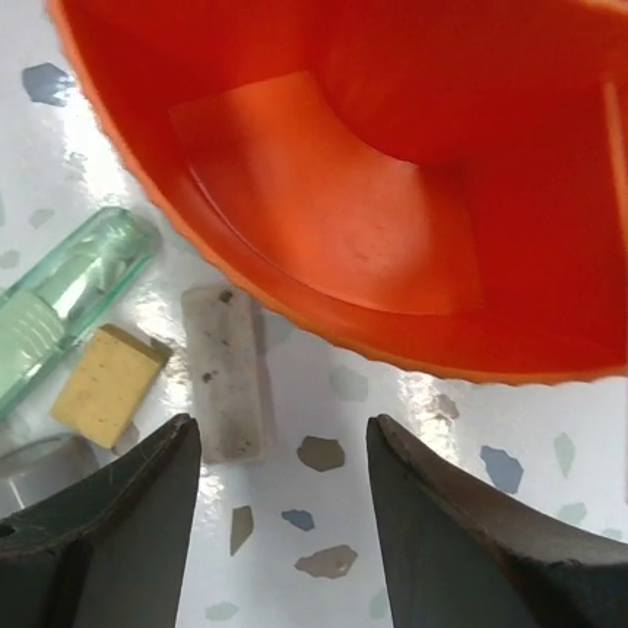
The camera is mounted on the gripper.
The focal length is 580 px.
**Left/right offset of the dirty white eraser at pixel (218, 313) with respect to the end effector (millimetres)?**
Left 19 mm.

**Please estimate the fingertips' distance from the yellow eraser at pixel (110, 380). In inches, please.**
2 in.

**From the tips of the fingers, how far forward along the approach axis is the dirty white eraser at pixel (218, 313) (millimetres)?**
38 mm.

